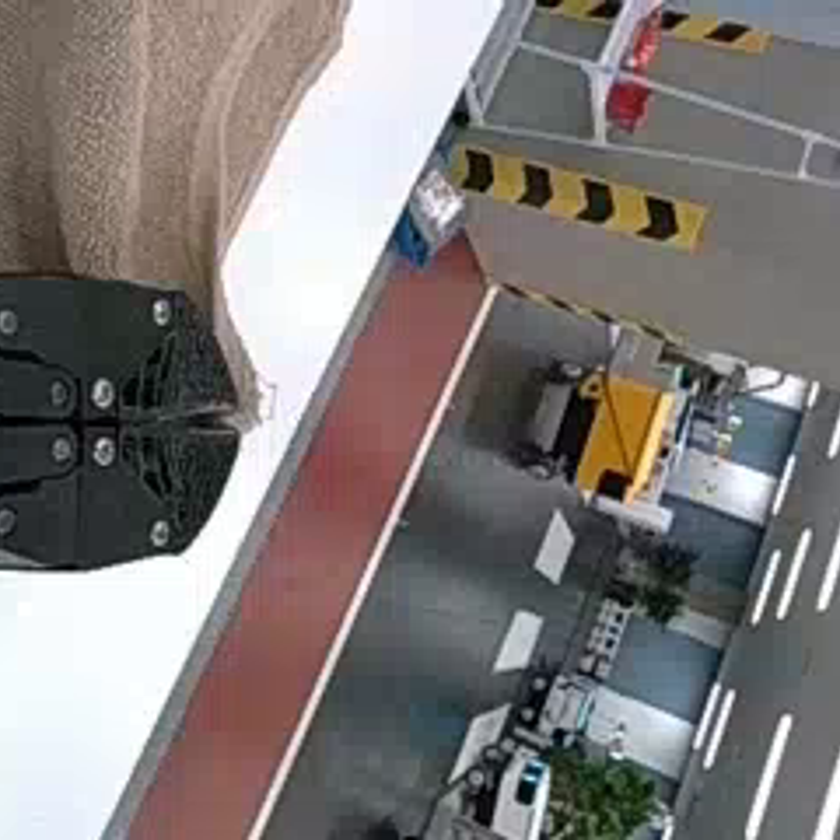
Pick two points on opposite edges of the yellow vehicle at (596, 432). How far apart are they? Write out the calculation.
Actual span ≈ 72.6 cm
Endpoints: (577, 489), (615, 377)
Span in pixels = √((615 - 577)² + (489 - 377)²) = 118 px
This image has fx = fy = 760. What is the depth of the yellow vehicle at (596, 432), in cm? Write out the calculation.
Distance = focal length · actual span / span in pixels = 760 · 72.6 / 118 = 467.6 cm
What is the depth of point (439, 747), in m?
5.335
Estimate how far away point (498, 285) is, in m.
3.126
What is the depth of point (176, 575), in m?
0.363
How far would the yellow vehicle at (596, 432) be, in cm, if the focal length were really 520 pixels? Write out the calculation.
Distance = focal length · actual span / span in pixels = 520 · 72.6 / 118 = 319.9 cm
